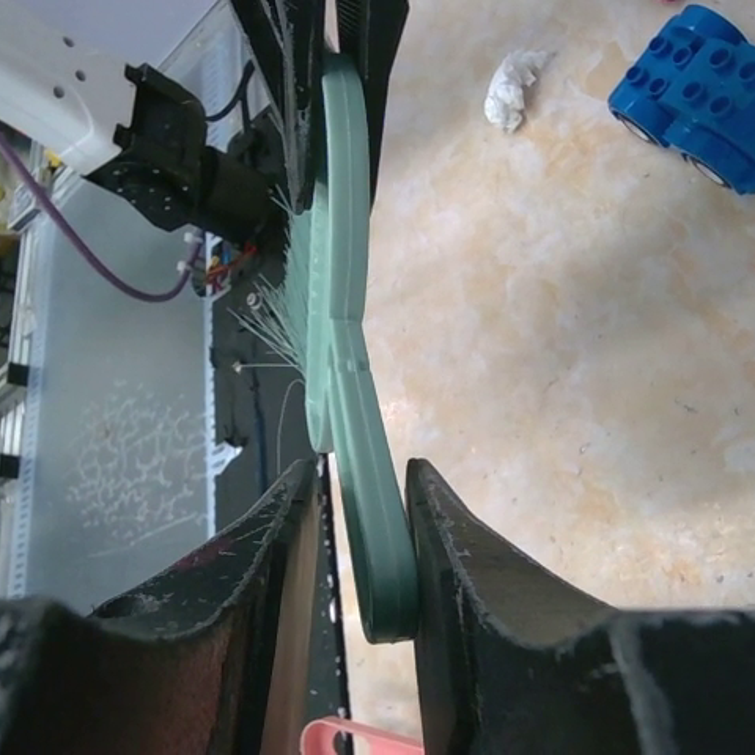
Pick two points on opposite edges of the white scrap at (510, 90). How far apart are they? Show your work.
Actual span ~ 5.0 cm
Edge pixels: (496, 124), (529, 51)
Span in the image = sqrt((529 - 496)**2 + (124 - 51)**2) = 80 px
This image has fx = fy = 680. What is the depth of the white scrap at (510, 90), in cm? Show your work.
Distance = focal length * actual span / span in the image = 680 * 5.0 / 80 = 42.5 cm
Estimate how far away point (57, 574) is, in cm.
67.6
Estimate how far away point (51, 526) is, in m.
0.711
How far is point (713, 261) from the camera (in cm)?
31.0
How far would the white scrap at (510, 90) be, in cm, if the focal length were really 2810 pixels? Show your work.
Distance = focal length * actual span / span in the image = 2810 * 5.0 / 80 = 175.6 cm
